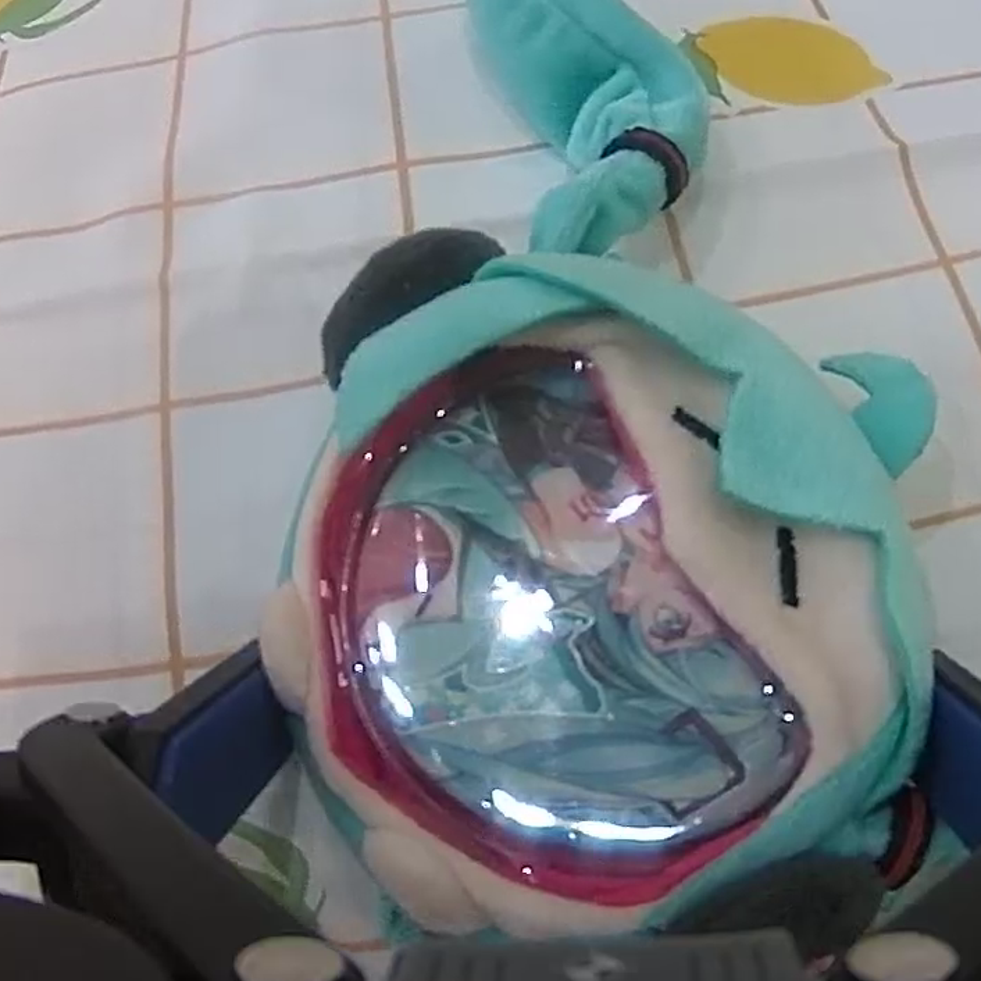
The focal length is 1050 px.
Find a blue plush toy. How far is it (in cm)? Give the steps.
Pixel: (596, 637)
Opposite edges: (336, 397), (900, 515)
Size in the image = sqrt((900 - 336)^2 + (515 - 397)^2) = 576 px
Physical size: about 6.4 cm
Depth = focal length * physical size / size in the image = 1050 * 6.4 / 576 = 11.7 cm
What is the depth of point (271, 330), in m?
0.180
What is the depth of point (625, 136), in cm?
18.0
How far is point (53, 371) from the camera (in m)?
0.174
